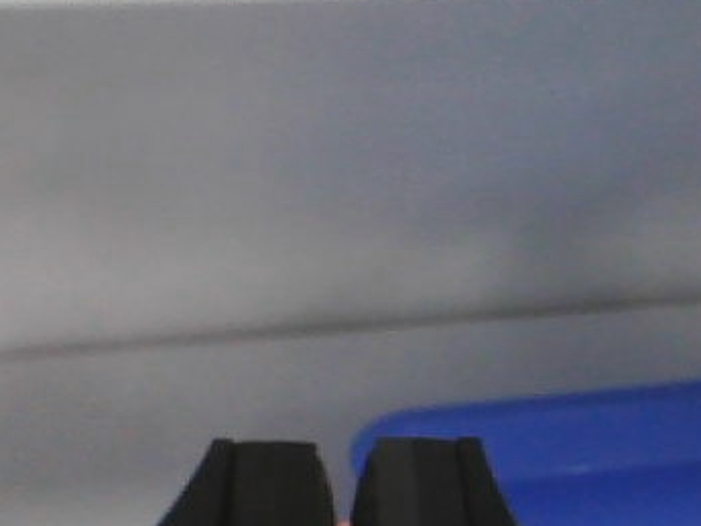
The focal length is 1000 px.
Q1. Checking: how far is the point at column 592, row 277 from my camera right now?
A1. About 62.5 centimeters from the camera.

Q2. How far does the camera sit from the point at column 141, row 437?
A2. Close to 49.6 centimeters.

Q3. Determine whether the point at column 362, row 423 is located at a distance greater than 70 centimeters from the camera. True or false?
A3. false

